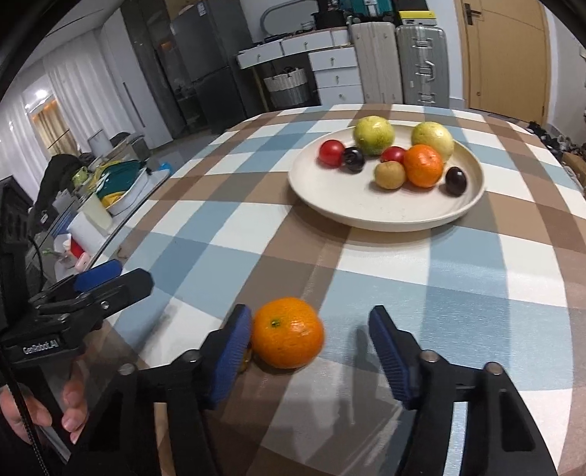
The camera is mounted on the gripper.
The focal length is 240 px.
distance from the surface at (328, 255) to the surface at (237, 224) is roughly eleven centimetres
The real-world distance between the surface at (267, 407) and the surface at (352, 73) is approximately one hundred ninety-two centimetres.
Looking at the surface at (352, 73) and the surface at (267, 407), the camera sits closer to the surface at (267, 407).
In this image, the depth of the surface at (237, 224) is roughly twenty-four centimetres.
